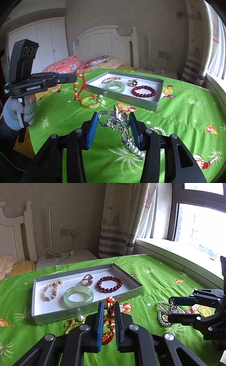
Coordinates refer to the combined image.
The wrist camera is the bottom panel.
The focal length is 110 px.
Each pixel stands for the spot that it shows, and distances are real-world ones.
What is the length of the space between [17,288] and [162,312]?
0.46 m

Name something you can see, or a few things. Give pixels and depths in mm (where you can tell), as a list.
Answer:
- jade bangle (78,298)
- flower ring (88,280)
- window ledge (174,250)
- grey tray (54,319): 207 mm
- red-and-gold cord bracelet (110,319)
- dark red bead bracelet (110,283)

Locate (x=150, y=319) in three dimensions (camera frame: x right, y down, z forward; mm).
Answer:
(89, 106, 245)

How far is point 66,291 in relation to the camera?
27.7 cm

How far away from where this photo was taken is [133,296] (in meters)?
0.31

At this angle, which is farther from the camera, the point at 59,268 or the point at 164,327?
the point at 59,268

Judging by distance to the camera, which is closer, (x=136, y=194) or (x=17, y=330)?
(x=17, y=330)

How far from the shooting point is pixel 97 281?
14.56 inches

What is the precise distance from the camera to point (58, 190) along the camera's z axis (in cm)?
75.6

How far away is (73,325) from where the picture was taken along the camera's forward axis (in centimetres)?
21.2

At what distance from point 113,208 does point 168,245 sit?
50.5cm

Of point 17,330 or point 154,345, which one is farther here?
point 17,330

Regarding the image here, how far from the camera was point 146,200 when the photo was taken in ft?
1.89

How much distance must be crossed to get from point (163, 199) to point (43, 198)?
3.416 ft

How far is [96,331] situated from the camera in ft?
0.25

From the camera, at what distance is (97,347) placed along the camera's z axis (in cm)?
6.5

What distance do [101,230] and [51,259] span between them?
0.50 m

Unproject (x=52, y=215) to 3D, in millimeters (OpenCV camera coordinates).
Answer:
(-550, -555, 845)
